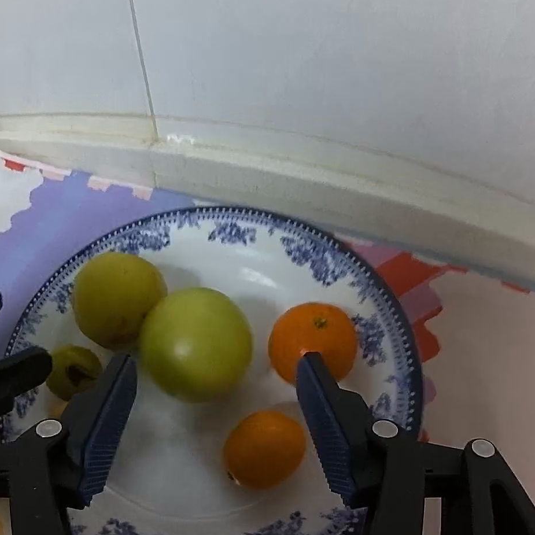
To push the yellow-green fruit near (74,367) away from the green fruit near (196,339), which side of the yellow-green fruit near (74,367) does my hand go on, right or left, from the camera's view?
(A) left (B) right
B

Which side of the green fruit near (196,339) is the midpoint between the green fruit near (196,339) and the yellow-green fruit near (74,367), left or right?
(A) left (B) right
A

